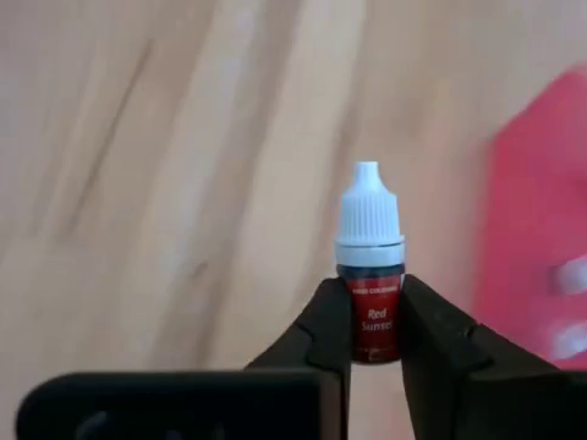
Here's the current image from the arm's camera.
pixel (543, 23) depth (from camera) (centimeters): 30.3
the small dropper bottle at (368, 280) or pixel (328, 263) in front: small dropper bottle at (368, 280)
pixel (583, 275) depth estimate (centimeters): 25.0
pixel (84, 161) depth estimate (centimeters): 19.1
pixel (377, 192) or pixel (313, 287) farther away: pixel (313, 287)
line length pixel (377, 192) to the small dropper bottle at (368, 280) (centimeters): 2.1
camera-to-pixel (357, 298) distance (centimeters): 9.1
